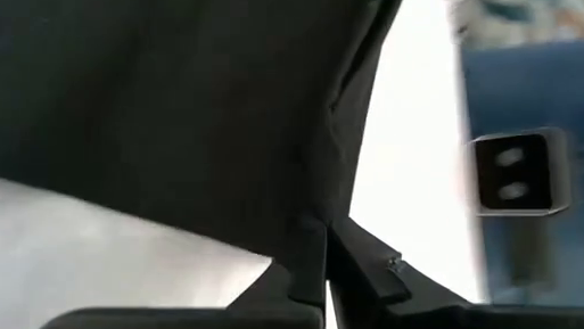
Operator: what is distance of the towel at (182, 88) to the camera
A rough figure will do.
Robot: 4 inches
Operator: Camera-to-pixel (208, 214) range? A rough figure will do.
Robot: 4 inches
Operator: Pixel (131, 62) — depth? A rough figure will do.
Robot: 4 inches
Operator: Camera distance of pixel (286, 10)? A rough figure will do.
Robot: 5 inches
